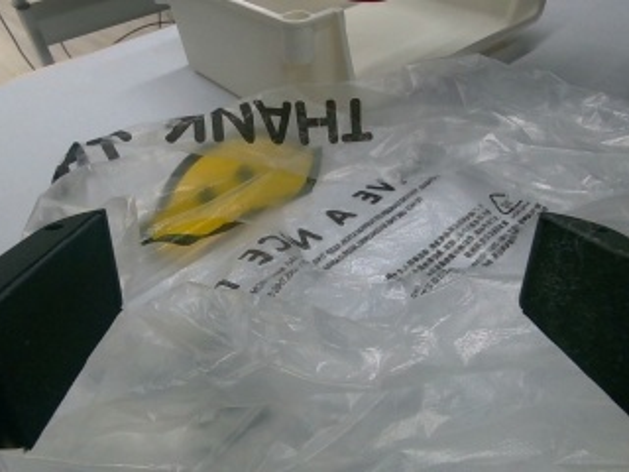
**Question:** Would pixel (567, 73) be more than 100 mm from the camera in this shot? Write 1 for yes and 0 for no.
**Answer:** 1

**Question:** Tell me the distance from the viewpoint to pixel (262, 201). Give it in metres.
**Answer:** Roughly 0.234 m from the viewpoint.

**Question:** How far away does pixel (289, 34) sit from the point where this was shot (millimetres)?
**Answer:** Somewhere near 237 mm.

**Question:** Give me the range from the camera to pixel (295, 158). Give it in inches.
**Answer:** Approximately 9.8 in.

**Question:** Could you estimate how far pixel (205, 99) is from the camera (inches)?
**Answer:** Pixel (205, 99) sits about 13.3 in away.

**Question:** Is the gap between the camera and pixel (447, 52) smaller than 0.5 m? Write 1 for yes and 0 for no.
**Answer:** 1

